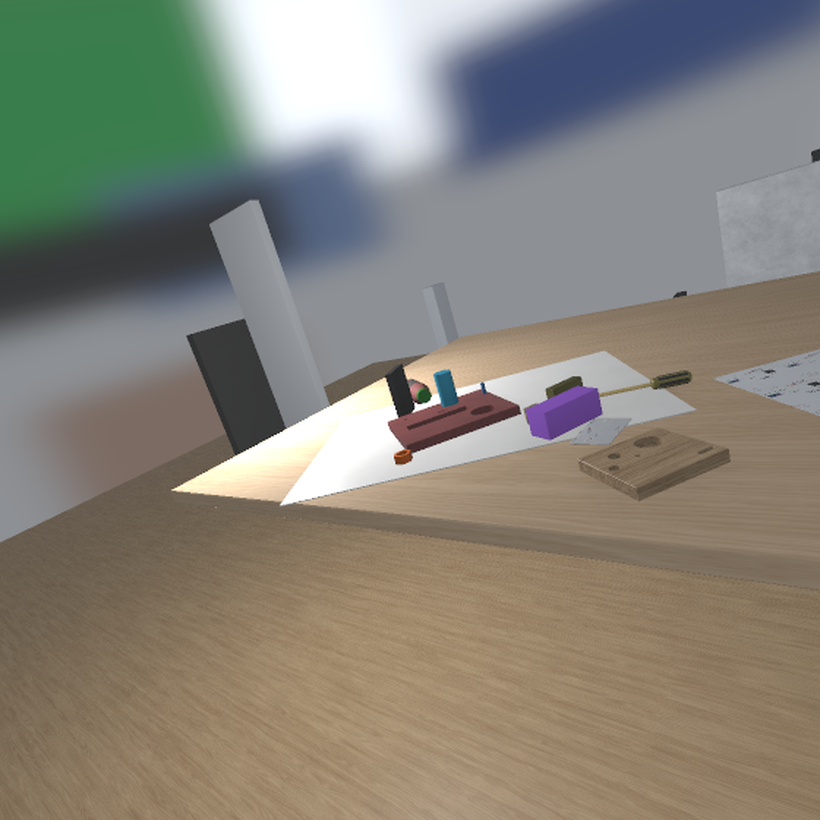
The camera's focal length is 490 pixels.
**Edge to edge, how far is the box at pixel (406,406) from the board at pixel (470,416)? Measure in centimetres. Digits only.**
1.5

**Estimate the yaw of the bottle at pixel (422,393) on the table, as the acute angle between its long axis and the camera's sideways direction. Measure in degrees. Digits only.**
74

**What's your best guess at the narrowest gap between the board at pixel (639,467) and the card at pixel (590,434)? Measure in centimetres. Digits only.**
3.0

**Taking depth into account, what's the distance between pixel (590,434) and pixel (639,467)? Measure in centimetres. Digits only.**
15.0

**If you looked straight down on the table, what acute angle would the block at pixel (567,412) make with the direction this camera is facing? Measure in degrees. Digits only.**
69

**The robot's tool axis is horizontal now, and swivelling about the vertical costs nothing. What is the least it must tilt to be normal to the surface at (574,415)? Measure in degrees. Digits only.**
0

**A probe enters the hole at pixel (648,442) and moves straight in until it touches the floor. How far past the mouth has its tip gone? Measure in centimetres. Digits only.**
1.2

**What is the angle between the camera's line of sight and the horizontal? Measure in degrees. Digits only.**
15

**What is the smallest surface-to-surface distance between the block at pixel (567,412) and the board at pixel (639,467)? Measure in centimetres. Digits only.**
10.6

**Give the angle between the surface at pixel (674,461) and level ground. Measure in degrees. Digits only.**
1

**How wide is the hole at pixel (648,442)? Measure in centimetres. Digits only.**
3.2

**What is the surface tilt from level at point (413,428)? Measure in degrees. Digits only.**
2

